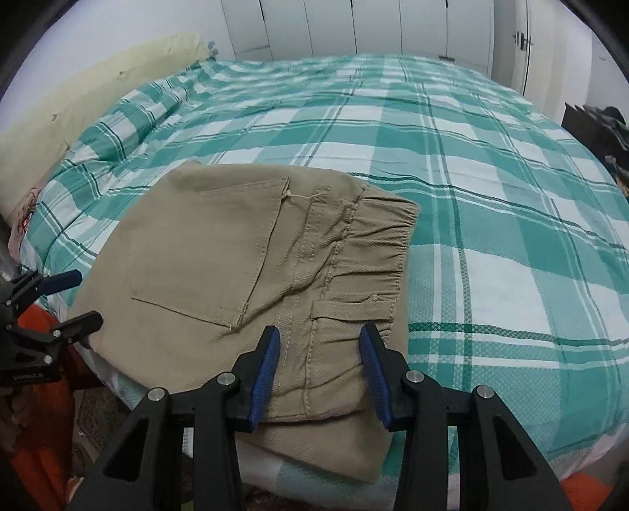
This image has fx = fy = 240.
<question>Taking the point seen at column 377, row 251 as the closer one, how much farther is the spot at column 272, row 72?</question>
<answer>Around 29in</answer>
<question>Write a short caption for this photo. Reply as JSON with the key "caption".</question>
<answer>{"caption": "Folded khaki garment on a bed with a green and white plaid cover"}</answer>
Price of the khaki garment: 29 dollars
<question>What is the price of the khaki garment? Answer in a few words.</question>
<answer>29 dollars</answer>
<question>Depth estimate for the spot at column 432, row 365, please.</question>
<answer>Around 5in</answer>
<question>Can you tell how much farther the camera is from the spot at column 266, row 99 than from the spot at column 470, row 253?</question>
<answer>Around 14in</answer>
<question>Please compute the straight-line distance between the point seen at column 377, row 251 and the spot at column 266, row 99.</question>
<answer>Around 25in</answer>
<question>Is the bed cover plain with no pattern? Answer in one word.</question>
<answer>No</answer>
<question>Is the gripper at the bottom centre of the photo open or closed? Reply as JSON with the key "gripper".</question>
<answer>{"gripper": "open"}</answer>
